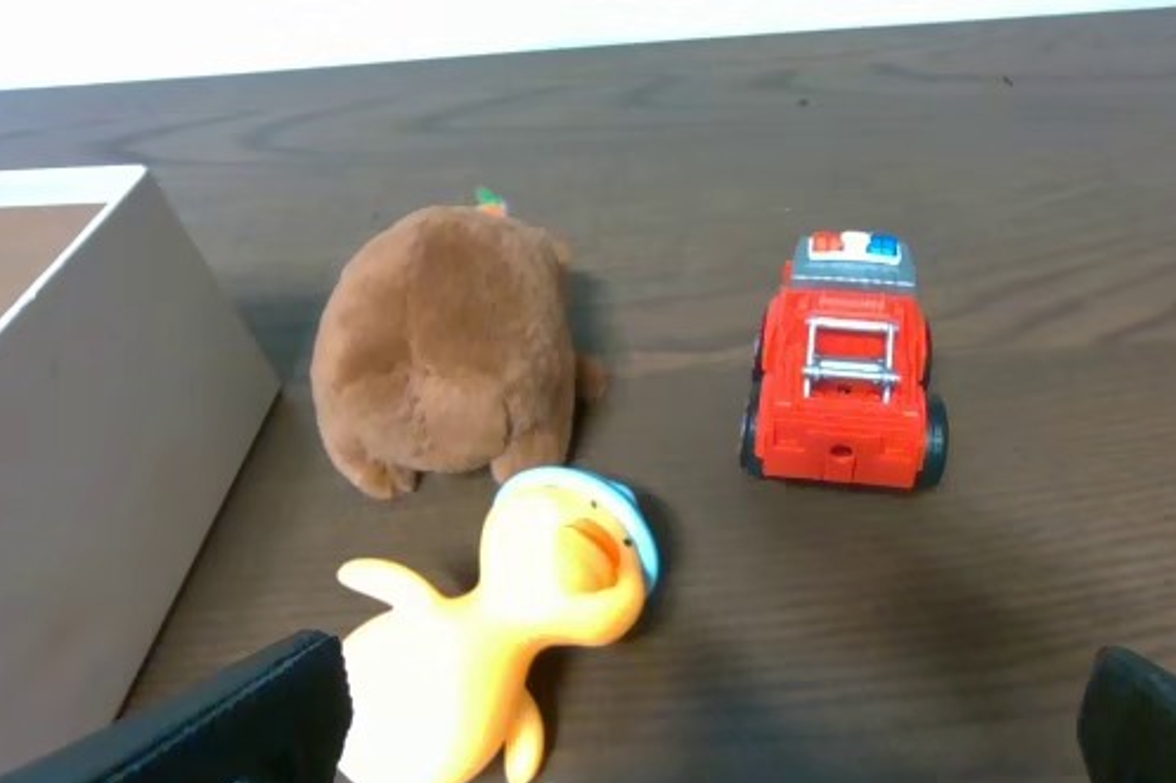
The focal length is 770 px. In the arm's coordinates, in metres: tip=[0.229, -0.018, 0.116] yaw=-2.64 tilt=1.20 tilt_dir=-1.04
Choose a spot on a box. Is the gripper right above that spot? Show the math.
Box: at (112, 377)
Spot straight below the gripper: below the image
Gap right in the image ≈ -0.184 m
Gap up in the image ≈ 0.127 m
Image right, in the arm's axes = (cos(yaw), sin(yaw)) = (cos(-2.64), sin(-2.64)) = (-0.877, -0.481)
Image up, in the arm's axes = (-sin(yaw), cos(yaw)) = (0.481, -0.877)
Move = gap right × image right + gap up × image up = -0.184 × (-0.877, -0.481) + 0.127 × (0.481, -0.877) = (0.222, -0.023) m
Target = tip + move = (0.229, -0.018) + (0.222, -0.023) = (0.451, -0.041) m
Distance to move = √(0.222² + (-0.023)²) = 0.223 m
Lined up (within 0.02 m)? 0.223 ≥ 0.02, so no
